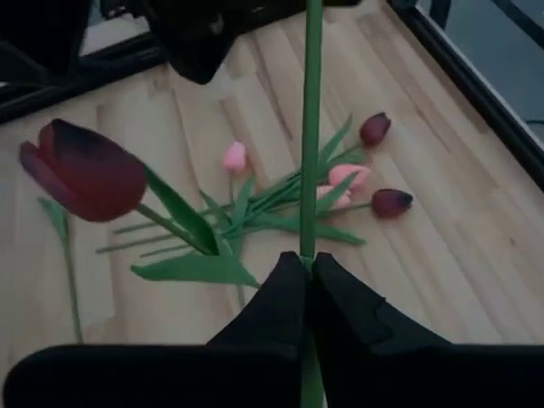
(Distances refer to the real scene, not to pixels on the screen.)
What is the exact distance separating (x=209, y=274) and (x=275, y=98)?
15.93 inches

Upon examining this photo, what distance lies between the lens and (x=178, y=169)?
0.525m

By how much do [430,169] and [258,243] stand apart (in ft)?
0.759

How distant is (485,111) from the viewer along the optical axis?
471 mm

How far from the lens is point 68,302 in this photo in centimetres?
45.9

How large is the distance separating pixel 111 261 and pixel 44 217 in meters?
0.143

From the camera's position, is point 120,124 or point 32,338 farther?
point 120,124

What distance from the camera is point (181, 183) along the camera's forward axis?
1.684ft

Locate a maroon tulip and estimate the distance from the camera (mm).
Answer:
(88,170), 138 mm

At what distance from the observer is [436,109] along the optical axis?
49.6 centimetres

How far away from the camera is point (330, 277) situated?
8.6 centimetres

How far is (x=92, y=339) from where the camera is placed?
0.432 metres

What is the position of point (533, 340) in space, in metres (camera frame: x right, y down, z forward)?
(0.254, 0.133, 0.353)

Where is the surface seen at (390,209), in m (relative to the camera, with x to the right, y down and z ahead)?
(0.136, 0.006, 0.422)

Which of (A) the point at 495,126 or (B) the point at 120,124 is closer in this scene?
(A) the point at 495,126

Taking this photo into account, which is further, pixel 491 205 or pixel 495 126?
pixel 495 126

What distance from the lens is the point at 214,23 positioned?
18.9 cm

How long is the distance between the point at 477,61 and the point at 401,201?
58.79 inches
